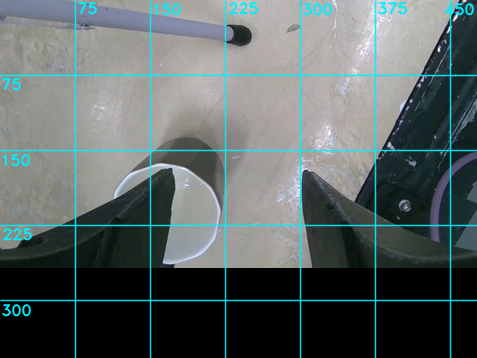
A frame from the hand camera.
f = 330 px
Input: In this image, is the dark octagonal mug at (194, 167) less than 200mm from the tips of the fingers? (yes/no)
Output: yes
